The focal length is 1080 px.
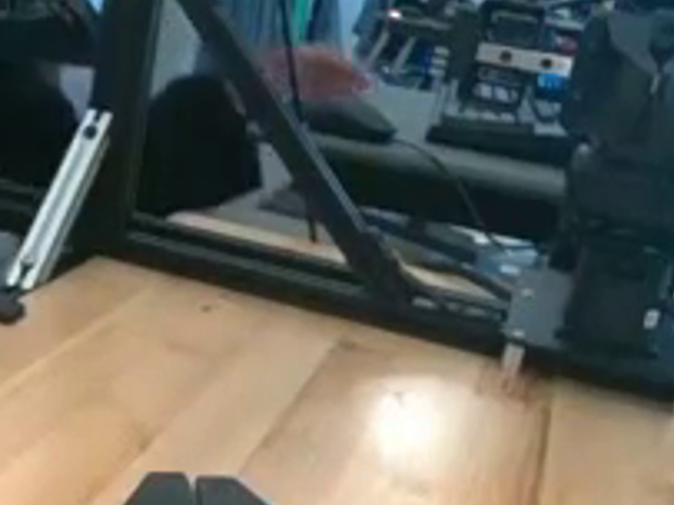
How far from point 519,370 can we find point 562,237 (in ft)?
0.351

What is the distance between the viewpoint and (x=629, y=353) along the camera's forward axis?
748 millimetres

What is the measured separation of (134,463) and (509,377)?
0.307 meters

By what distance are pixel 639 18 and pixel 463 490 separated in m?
0.244

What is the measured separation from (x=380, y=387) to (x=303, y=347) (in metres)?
0.066

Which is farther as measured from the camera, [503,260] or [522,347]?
[503,260]

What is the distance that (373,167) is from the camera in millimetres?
1098

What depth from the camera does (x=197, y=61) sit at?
2.666ft

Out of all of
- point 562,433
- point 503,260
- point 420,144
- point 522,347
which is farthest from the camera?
point 420,144

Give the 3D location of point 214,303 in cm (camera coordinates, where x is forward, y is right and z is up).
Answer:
(74.9, -8.6, -3.6)

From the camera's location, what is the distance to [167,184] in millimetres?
837

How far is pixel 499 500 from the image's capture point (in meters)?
0.551

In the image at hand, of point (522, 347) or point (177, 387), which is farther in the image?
point (522, 347)

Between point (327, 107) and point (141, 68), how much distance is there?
1.439ft

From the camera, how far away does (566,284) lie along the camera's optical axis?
832 mm

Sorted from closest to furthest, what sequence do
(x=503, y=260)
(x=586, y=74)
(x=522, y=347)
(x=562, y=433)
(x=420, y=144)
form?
(x=586, y=74), (x=562, y=433), (x=522, y=347), (x=503, y=260), (x=420, y=144)

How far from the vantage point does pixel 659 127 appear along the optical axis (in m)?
0.565

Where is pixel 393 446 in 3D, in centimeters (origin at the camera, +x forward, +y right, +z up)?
(58.4, 2.8, -10.3)

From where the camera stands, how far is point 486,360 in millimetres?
750

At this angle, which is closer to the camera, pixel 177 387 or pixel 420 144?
pixel 177 387

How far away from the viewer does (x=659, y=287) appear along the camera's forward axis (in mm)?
742

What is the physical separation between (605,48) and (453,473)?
221 mm

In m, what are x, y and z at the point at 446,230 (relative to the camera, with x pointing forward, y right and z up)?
(1.104, 0.100, 0.019)
